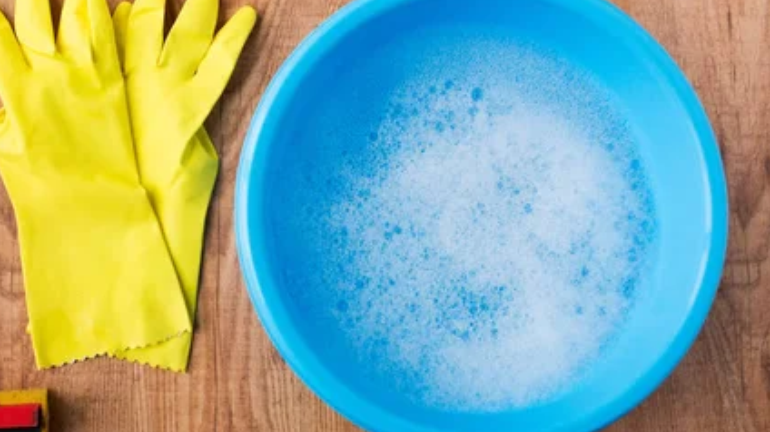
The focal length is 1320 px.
est. distance the blue plastic basin @ (369,89) to the surface at (380,40): 43 mm
the surface at (433,102) / the surface at (256,409) distance: 293 mm
the blue plastic basin observed depth: 1072 mm
viewer distance to the surface at (433,102): 1081 mm
the surface at (554,146) range from camera: 1083 mm
